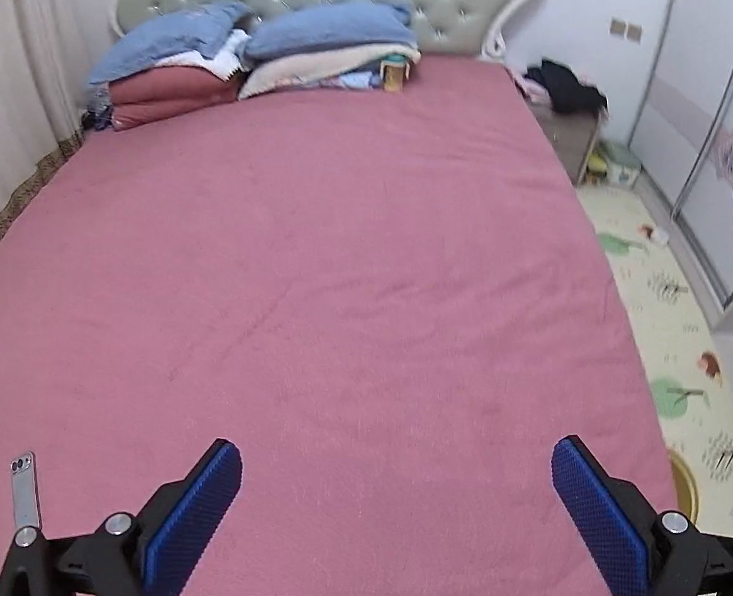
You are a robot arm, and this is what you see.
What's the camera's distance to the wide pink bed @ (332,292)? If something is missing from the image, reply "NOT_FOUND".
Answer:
64.6 cm
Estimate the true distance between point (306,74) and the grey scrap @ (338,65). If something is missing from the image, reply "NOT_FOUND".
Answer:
NOT_FOUND
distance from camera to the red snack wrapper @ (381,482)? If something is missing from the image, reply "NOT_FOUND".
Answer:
NOT_FOUND
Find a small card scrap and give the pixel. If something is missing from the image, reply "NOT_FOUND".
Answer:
NOT_FOUND
